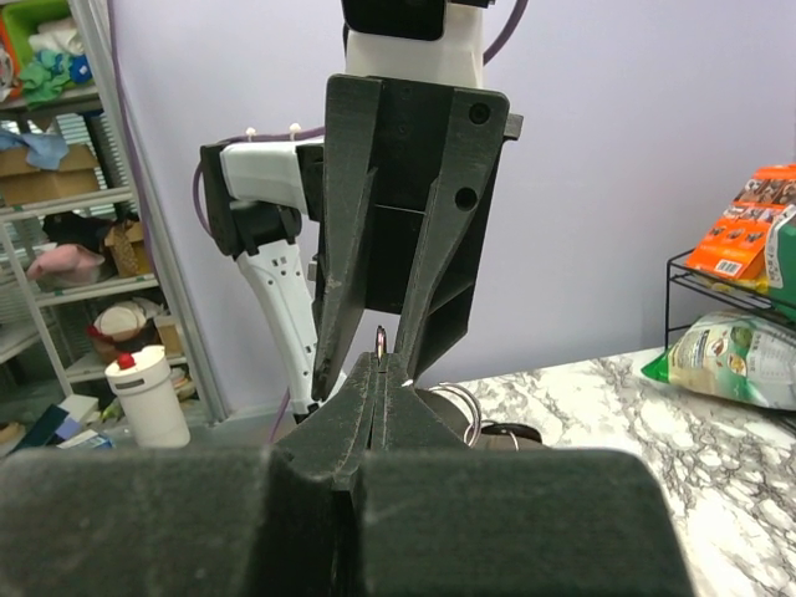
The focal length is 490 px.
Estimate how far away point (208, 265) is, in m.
0.803
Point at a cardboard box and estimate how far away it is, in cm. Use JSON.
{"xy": [126, 236], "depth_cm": 212.1}
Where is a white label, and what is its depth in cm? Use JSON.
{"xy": [772, 243], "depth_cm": 56.3}
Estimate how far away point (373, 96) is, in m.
0.185
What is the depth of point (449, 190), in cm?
18.2
